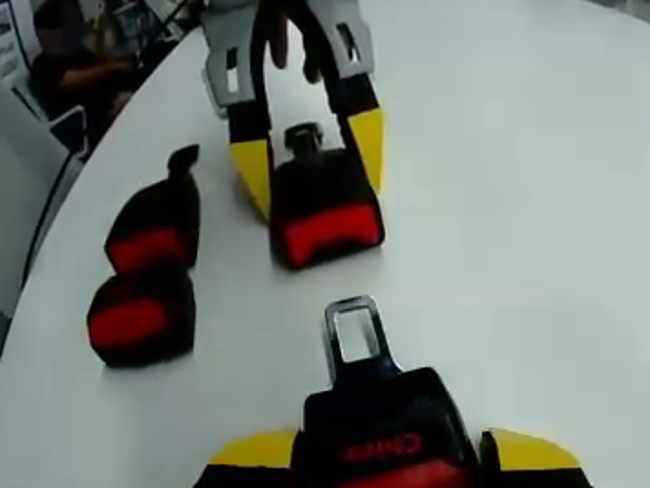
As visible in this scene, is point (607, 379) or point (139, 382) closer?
point (607, 379)

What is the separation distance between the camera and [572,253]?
171mm

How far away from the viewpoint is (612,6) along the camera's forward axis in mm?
935

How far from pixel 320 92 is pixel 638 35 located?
29.42 inches

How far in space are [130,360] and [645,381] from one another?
0.235 meters

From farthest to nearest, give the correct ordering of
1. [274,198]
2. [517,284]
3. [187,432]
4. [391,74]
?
[391,74] > [274,198] > [517,284] > [187,432]

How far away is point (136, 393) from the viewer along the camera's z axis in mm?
162

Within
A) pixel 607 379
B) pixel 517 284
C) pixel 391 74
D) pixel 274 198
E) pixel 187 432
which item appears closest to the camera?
pixel 607 379

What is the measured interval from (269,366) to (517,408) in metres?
0.104

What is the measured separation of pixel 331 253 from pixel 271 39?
164mm

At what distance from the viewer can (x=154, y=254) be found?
200 millimetres

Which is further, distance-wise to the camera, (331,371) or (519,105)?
(519,105)

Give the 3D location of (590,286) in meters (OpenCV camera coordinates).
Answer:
(0.127, 0.019, 0.154)

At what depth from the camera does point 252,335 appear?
0.574 feet

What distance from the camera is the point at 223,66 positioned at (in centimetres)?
20.0

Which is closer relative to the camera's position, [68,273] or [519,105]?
[68,273]

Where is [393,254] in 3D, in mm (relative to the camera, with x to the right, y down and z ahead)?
(35, 5, 195)

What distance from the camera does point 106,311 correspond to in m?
0.162

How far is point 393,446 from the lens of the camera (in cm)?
10.1

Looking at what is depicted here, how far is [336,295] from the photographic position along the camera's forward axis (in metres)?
0.183

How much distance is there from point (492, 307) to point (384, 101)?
24.3cm

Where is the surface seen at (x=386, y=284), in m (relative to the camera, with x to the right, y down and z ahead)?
(0.029, 0.019, 0.182)

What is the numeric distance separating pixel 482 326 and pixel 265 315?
100 millimetres
